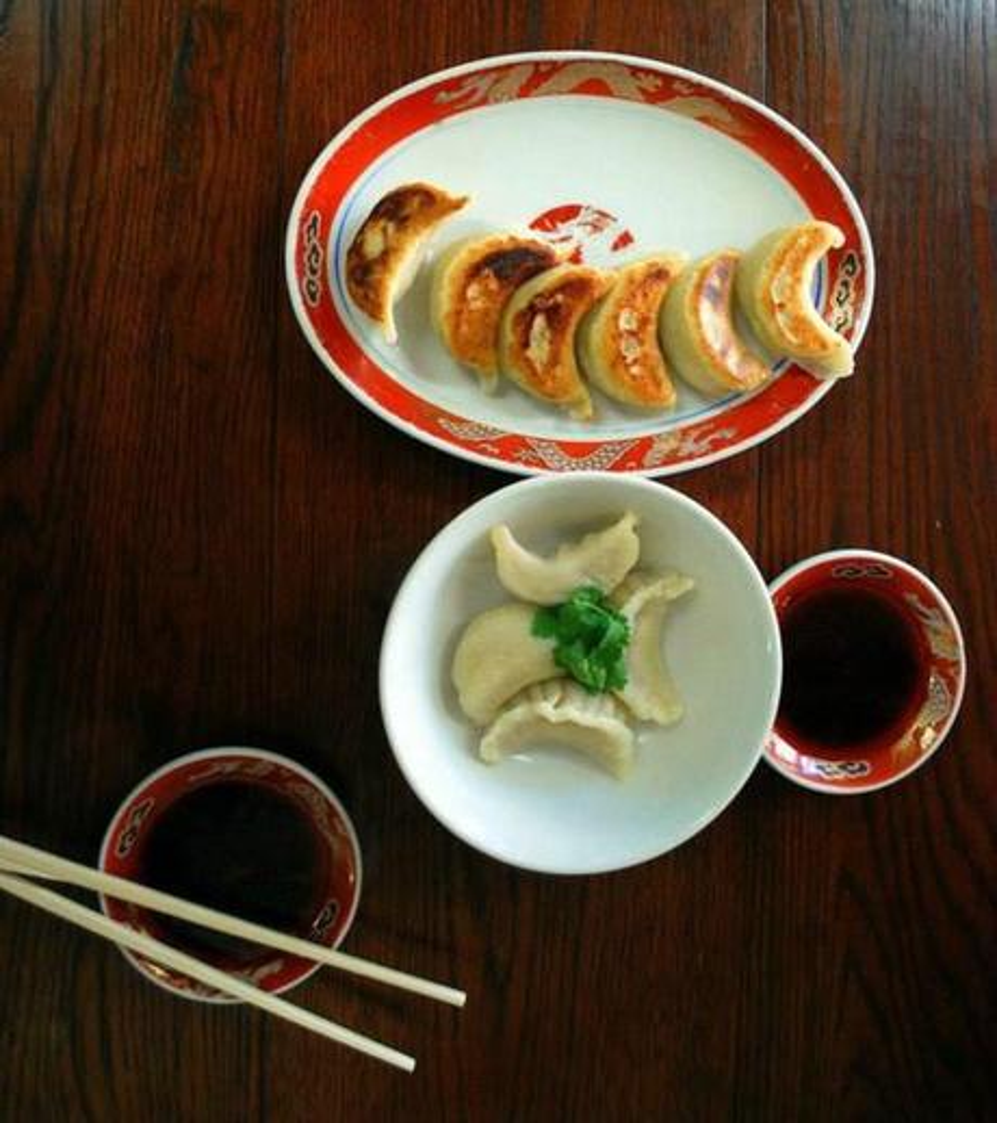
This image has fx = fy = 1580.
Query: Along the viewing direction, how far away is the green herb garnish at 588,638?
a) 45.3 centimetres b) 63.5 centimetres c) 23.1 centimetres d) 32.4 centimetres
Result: b)
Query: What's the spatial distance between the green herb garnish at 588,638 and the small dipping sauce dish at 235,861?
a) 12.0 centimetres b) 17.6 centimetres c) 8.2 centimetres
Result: b)
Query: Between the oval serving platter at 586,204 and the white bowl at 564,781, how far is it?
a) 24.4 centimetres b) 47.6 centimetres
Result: a)
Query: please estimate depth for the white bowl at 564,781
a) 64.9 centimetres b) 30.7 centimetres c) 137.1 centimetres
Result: a)
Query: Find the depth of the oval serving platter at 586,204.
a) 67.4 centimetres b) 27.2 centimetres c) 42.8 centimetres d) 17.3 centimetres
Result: a)
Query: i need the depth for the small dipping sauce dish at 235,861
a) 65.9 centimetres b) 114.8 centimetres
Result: a)
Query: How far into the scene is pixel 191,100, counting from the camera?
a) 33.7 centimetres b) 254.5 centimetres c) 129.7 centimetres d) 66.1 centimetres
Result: d)
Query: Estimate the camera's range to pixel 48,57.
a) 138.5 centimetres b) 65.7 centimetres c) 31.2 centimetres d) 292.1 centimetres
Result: b)
